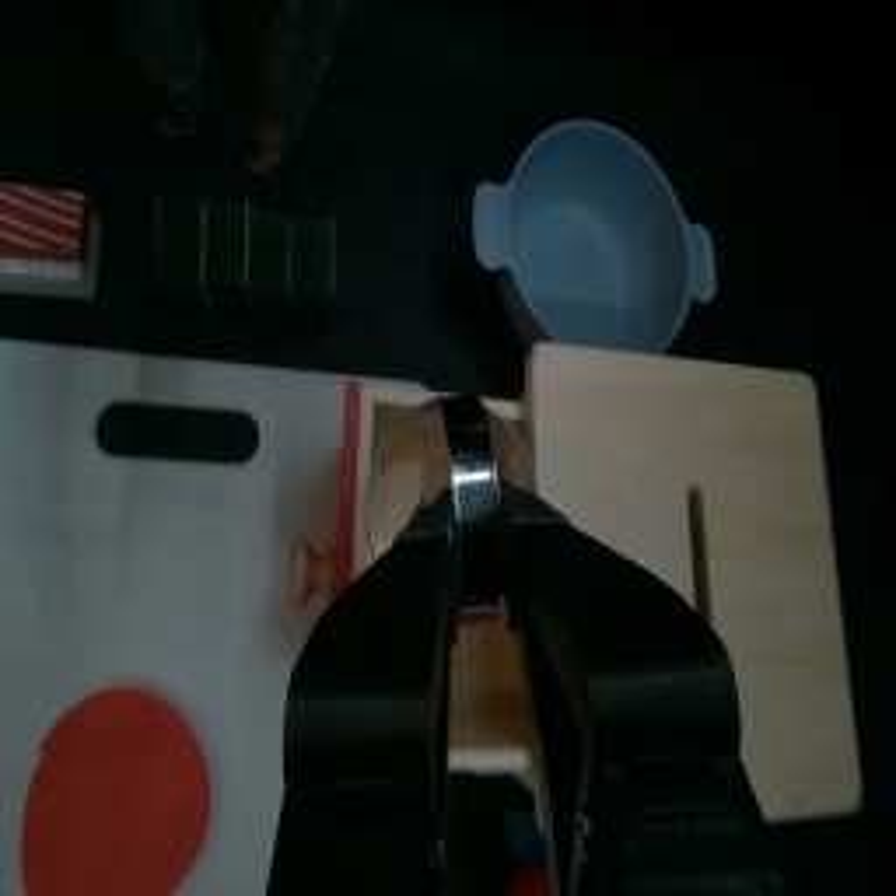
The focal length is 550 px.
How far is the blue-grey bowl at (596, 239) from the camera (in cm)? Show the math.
Actual span ~ 12.2 cm
Opposite edges: (511, 311), (670, 190)
Apparent span = sqrt((670 - 511)**2 + (311 - 190)**2) = 200 px
Distance = focal length * actual span / apparent span = 550 * 12.2 / 200 = 33.5 cm
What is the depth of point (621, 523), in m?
0.227
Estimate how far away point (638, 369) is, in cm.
24.1
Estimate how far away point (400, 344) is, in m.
0.331
